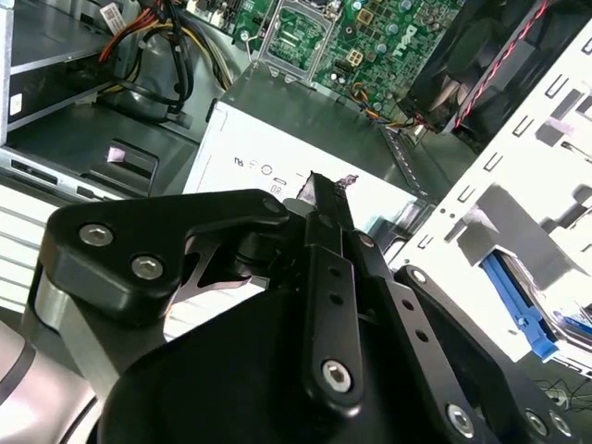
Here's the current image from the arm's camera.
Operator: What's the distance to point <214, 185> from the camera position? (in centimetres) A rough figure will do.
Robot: Its depth is about 22 cm.
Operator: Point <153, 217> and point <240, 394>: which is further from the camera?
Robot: Point <153, 217> lies farther out.
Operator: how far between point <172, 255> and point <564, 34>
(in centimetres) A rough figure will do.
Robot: Approximately 20 cm.
